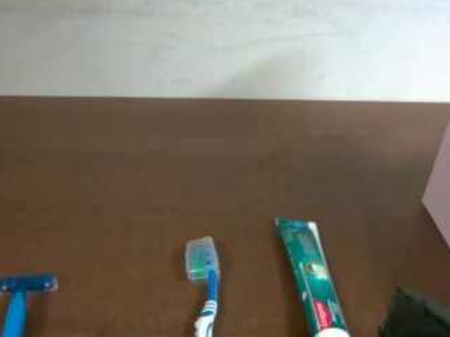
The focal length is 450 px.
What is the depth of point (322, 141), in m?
0.52
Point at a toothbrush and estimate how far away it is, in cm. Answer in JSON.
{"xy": [207, 314], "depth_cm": 29.5}
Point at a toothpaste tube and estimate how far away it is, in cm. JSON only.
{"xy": [312, 293], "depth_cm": 29.8}
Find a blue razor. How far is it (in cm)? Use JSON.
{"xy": [15, 329], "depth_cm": 28.5}
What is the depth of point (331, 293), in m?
0.30
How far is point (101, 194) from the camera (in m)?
0.43
